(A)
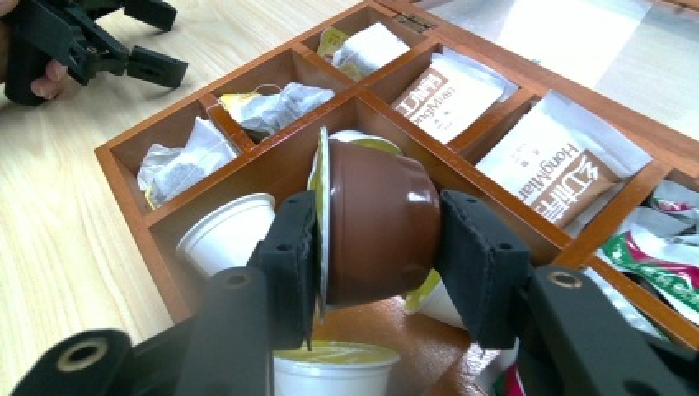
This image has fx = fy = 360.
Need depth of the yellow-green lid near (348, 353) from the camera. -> 0.131 m.
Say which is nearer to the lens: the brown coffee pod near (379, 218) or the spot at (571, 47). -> The brown coffee pod near (379, 218).
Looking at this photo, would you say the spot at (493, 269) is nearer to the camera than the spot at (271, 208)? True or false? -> True.
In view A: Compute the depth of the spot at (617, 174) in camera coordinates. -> 0.153 m.
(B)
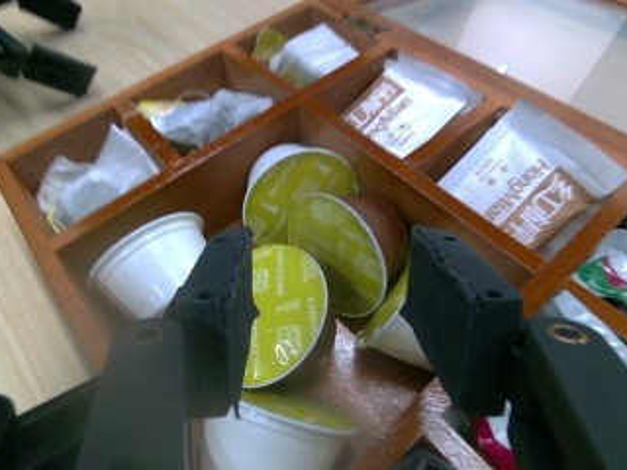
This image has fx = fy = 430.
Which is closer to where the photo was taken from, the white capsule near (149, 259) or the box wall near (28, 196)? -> The white capsule.
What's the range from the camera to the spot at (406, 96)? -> 0.211 m.
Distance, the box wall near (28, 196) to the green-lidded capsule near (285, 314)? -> 0.130 m.
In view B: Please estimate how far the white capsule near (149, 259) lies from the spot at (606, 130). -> 0.191 m.
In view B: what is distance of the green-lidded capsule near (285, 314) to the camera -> 0.146 m.
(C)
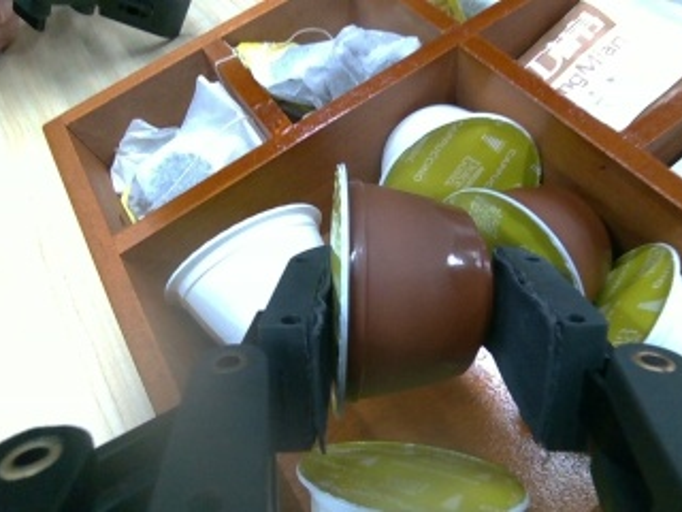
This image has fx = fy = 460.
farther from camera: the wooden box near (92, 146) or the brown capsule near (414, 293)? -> The wooden box.
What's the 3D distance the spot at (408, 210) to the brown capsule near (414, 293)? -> 0.018 m.
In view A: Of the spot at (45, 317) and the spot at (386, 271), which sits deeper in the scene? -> The spot at (45, 317).
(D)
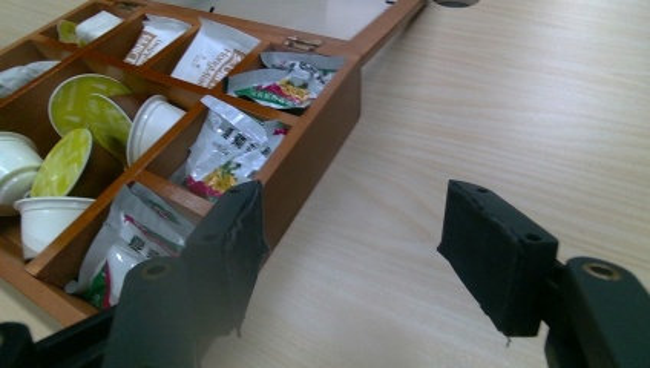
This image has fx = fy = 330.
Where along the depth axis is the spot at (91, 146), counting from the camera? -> 0.187 m.
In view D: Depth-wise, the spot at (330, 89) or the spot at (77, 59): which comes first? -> The spot at (330, 89).
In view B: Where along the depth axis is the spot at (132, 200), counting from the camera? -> 0.168 m.
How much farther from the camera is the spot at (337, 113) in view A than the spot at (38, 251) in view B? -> 0.036 m.
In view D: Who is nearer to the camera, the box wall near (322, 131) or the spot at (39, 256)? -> The spot at (39, 256).
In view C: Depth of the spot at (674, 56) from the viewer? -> 0.134 m.
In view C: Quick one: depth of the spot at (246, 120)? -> 0.154 m.
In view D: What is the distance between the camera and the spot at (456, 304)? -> 0.166 m.
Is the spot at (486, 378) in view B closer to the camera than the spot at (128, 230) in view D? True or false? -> True.
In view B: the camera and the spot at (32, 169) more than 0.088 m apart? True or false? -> True.
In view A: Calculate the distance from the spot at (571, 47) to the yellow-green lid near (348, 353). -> 0.270 m.
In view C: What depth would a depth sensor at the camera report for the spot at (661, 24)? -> 0.139 m.
